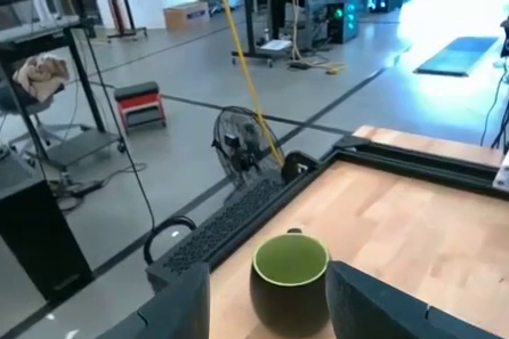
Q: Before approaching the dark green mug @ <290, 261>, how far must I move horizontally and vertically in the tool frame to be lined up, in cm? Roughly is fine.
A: Right: 6 centimeters, then down: 16 centimeters
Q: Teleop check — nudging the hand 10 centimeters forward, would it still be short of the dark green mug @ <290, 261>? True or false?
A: True
